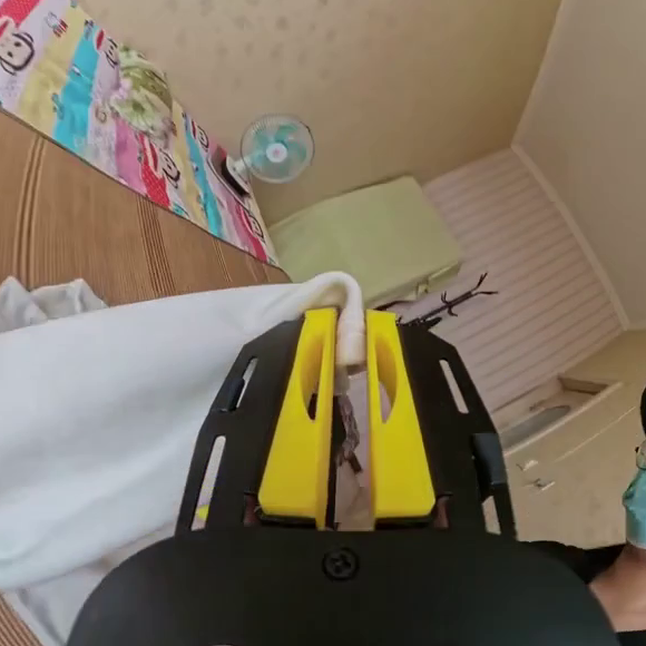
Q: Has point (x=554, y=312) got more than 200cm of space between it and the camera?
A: Yes
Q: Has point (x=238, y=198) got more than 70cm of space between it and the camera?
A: Yes
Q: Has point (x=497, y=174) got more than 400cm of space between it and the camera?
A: No
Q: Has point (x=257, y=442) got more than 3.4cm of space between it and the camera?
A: Yes
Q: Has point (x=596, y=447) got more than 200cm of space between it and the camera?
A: No
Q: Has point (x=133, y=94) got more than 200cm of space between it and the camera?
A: No
